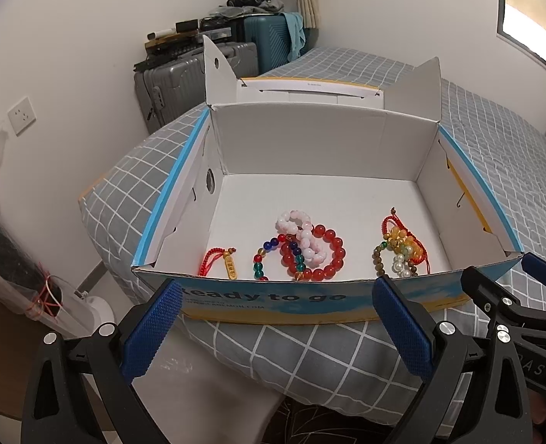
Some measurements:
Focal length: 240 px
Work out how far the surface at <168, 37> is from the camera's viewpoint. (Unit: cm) 58.6 centimeters
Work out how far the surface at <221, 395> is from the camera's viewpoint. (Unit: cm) 61.1 centimeters
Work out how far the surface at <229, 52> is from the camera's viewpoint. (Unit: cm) 68.4 centimeters
